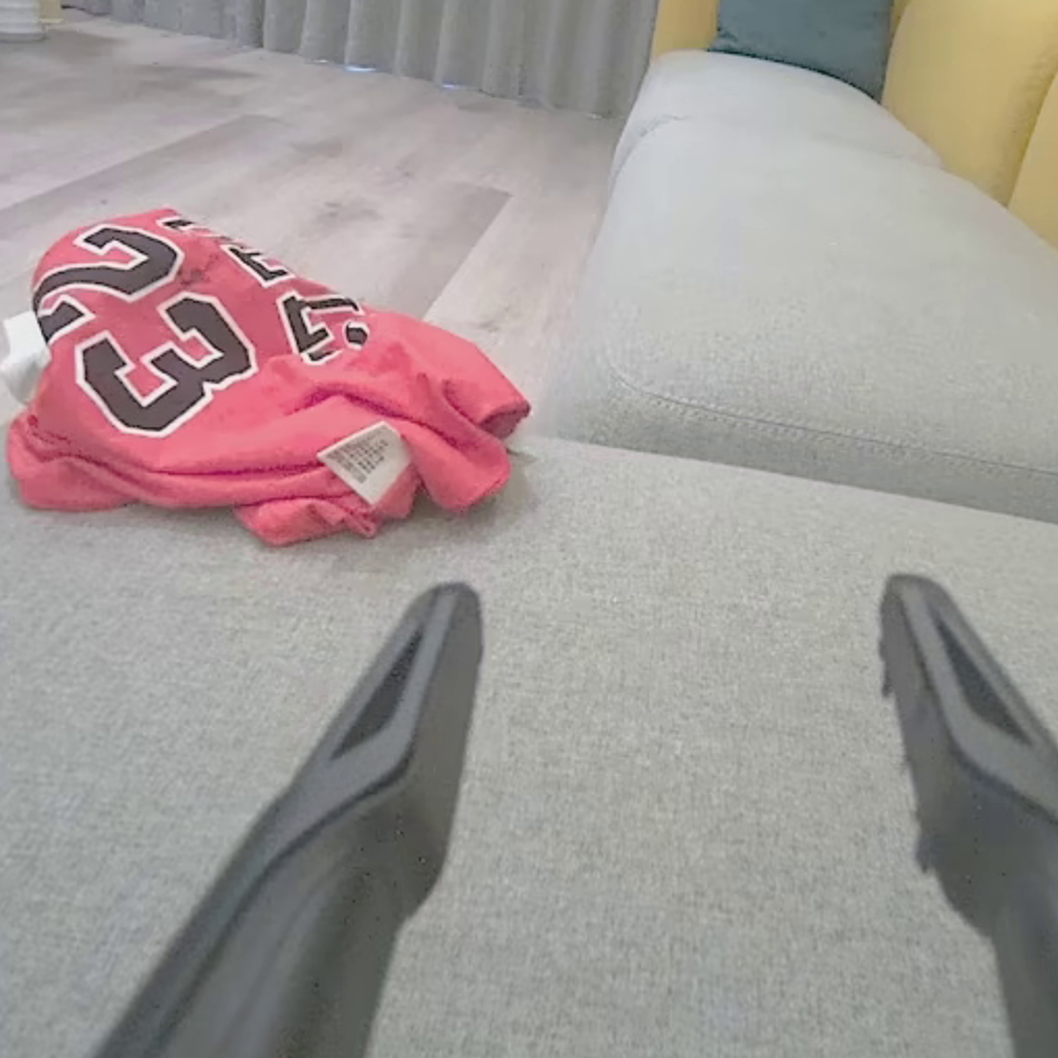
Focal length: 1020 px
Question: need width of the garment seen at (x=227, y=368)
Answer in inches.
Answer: 6.5 in

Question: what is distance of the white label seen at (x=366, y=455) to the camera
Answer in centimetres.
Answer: 35.5 cm

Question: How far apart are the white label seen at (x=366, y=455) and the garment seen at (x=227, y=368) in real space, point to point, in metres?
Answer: 0.096 m

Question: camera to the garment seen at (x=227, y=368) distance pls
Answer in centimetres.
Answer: 40.5 cm

